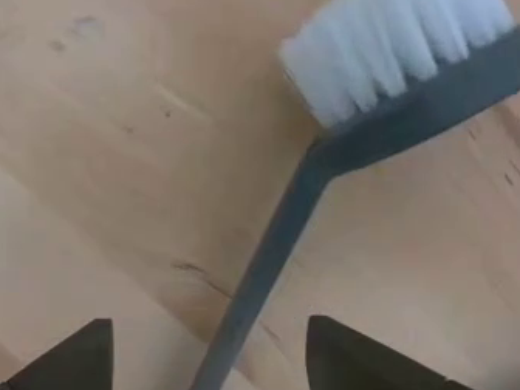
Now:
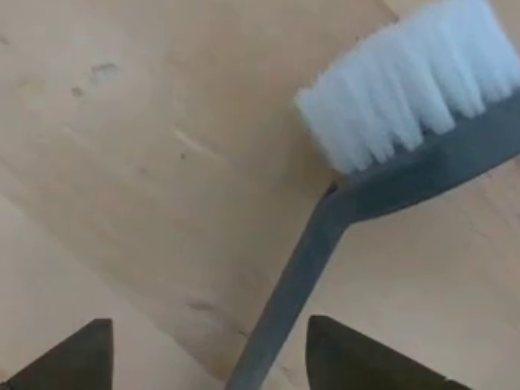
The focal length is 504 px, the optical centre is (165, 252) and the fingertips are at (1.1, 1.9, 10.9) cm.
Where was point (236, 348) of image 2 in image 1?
[219, 309]
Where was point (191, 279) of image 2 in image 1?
[174, 239]
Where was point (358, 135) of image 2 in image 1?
[341, 83]
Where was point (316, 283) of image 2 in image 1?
[298, 239]
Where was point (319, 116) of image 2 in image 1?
[302, 66]
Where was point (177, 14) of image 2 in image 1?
out of view
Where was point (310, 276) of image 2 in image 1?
[292, 232]
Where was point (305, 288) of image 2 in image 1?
[287, 244]
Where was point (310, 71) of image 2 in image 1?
[294, 22]
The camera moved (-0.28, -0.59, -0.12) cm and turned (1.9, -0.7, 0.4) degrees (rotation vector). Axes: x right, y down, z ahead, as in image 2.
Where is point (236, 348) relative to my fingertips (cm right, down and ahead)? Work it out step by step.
In image 1: (219, 309)
Lens distortion: small
With the camera's turn undone = (219, 309) rotated by (-1.9, 0.7, -0.4) degrees = (226, 326)
Shift in y = 326 - 348 = -22 px
Pixels from centre = 326 - 252 = 74 px
Depth = (focal length × move down - pixels from centre × move ahead) / shift = (504 × (-0.59) - 74 × (-0.12)) / (-22) = (-297.36 - (-8.88)) / (-22) = -288.48 / (-22) = 13.1 cm
Right of the camera = (x - centre x) × depth / focal length = (236 - 165) × 13.1 / 504 = 1.8 cm
Down from the camera = (y - centre y) × depth / focal length = (348 - 252) × 13.1 / 504 = 2.5 cm
Offset = (right, down, depth) - fingertips = (1.8, 2.5, 13.1) - (1.1, 1.9, 10.9) = (0.7, 0.6, 2.2) cm
Between the fingers? no
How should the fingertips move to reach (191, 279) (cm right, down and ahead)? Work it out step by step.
In image 1: (174, 239)
Lens distortion: small
With the camera's turn undone = (174, 239) rotated by (-1.9, 0.7, -0.4) degrees = (180, 256)
Shift in y = 256 - 279 = -23 px
Pixels from centre = 256 - 252 = 4 px
Depth = (focal length × move down - pixels from centre × move ahead) / shift = (504 × (-0.59) - 4 × (-0.12)) / (-23) = (-297.36 - (-0.48)) / (-23) = -296.88 / (-23) = 12.9 cm
Right of the camera = (x - centre x) × depth / focal length = (191 - 165) × 12.9 / 504 = 0.7 cm
Down from the camera = (y - centre y) × depth / focal length = (279 - 252) × 12.9 / 504 = 0.7 cm
Offset = (right, down, depth) - fingertips = (0.7, 0.7, 12.9) - (1.1, 1.9, 10.9) = (-0.4, -1.2, 2.0) cm
Between the fingers? no
